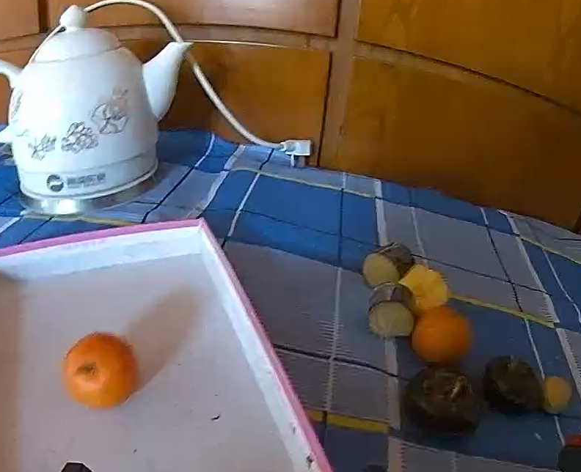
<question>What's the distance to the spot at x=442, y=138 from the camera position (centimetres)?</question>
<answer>Around 55 centimetres</answer>
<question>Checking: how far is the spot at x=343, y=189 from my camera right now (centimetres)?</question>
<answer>Around 51 centimetres</answer>
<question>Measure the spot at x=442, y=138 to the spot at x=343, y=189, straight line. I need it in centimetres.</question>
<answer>Around 16 centimetres</answer>
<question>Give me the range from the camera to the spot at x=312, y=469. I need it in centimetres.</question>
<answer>Around 18 centimetres</answer>
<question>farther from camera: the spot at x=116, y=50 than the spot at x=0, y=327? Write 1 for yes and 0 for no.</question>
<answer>1</answer>
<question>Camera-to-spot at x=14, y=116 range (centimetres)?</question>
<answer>Around 37 centimetres</answer>
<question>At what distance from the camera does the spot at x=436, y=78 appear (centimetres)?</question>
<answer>Around 52 centimetres</answer>
